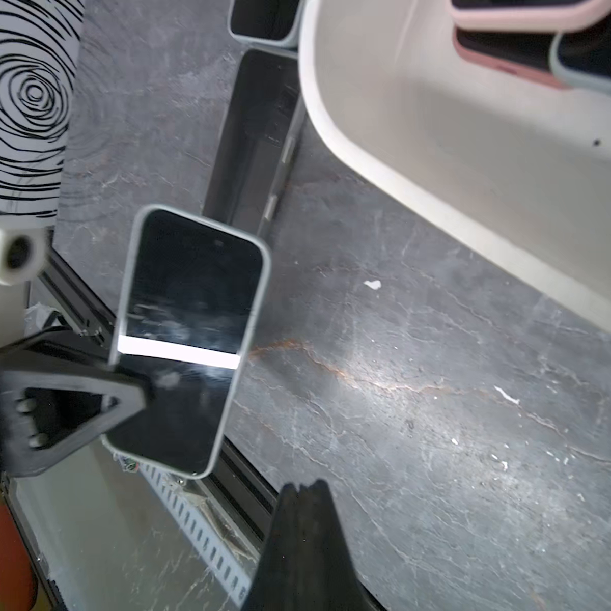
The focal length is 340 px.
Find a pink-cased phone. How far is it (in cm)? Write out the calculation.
Pixel: (508, 66)
Edges: (454, 45), (565, 89)
Apparent size = √((565 − 454)² + (89 − 45)²) = 119 px
Physical size ≈ 5.9 cm
Distance from the camera = focal length × physical size / apparent size = 340 × 5.9 / 119 = 16.9 cm
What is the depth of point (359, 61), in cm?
17.6
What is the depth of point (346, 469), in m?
0.253
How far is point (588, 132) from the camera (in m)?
0.163
